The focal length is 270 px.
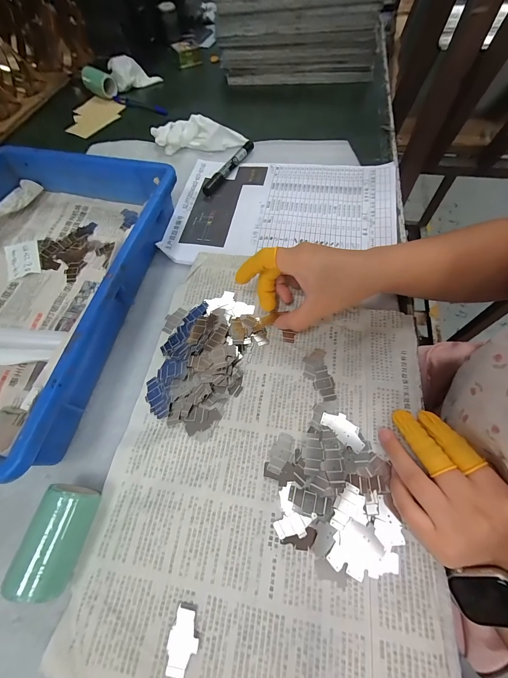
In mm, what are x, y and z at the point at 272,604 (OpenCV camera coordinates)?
(13, 192, 197)

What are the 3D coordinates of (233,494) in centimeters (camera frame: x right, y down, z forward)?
(-1.8, 13.1, 23.0)

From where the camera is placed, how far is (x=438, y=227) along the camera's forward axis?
55.02 inches

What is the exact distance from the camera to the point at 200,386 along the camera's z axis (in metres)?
0.27

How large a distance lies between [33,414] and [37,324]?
14.7 centimetres

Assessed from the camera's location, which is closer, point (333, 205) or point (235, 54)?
point (333, 205)

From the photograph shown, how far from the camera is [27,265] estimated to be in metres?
0.34

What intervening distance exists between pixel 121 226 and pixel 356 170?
345 millimetres

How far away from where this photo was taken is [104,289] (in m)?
0.25

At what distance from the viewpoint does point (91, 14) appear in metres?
0.53

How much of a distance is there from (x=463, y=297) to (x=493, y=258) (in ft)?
0.15

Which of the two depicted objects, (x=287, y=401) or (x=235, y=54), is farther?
(x=235, y=54)

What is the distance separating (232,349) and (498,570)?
263 millimetres

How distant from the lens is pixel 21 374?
0.924 feet

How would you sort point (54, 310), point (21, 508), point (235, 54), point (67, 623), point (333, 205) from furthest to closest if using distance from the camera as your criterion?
point (235, 54), point (333, 205), point (54, 310), point (21, 508), point (67, 623)

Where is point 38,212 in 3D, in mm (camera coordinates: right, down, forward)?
(-299, -175, 377)

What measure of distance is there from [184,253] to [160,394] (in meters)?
0.18

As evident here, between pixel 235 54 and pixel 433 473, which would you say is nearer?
pixel 433 473

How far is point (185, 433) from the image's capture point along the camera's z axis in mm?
253

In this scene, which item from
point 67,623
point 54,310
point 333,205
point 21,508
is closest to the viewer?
point 67,623

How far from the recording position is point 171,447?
248 millimetres

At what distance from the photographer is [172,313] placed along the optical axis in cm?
31.6

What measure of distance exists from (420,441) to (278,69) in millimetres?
707
